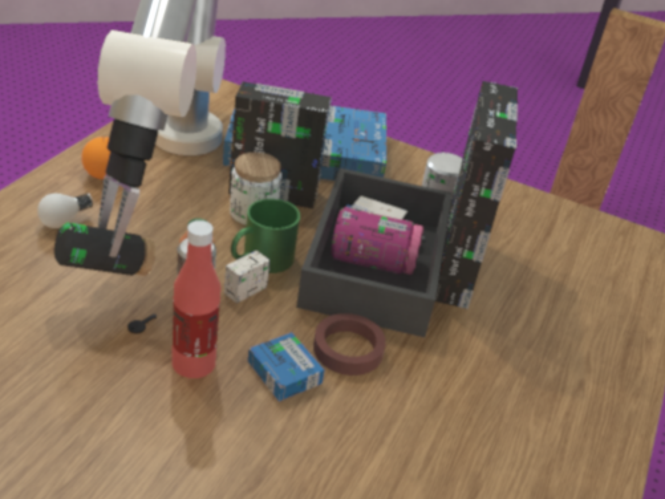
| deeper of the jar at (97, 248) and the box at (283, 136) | The box |
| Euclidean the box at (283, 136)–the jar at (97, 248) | 0.4 meters |
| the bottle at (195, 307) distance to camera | 1.1 meters |
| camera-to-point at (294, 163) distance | 1.5 meters |
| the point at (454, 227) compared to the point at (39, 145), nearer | The point at (454, 227) |
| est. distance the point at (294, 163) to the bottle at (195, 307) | 0.5 meters |
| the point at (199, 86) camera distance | 1.5 meters |
